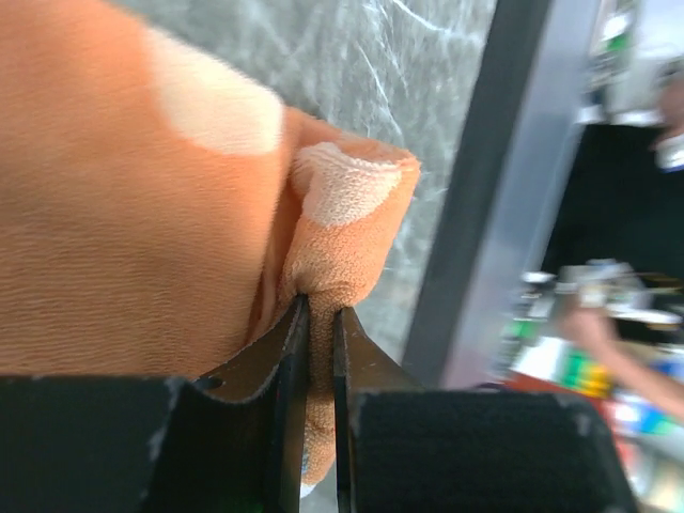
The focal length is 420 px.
Input: Can you tell if pixel (231, 55) is closer to the camera than pixel (111, 214)?
Output: No.
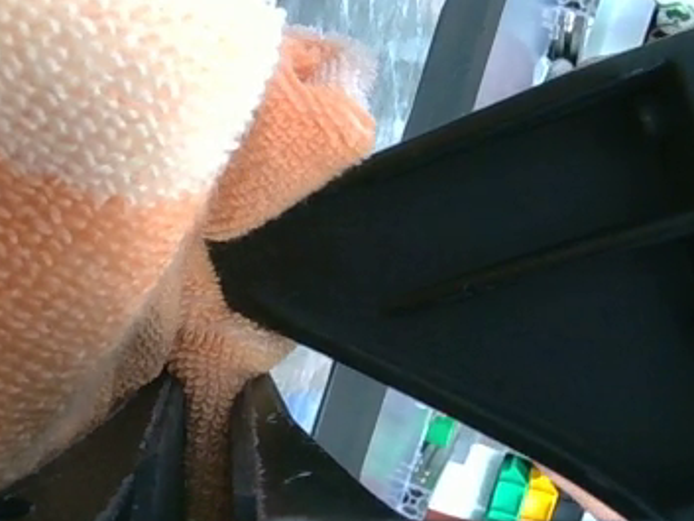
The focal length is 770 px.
Input: Can you tell if pixel (50, 520) is closer to the camera than pixel (398, 286)?
Output: Yes.
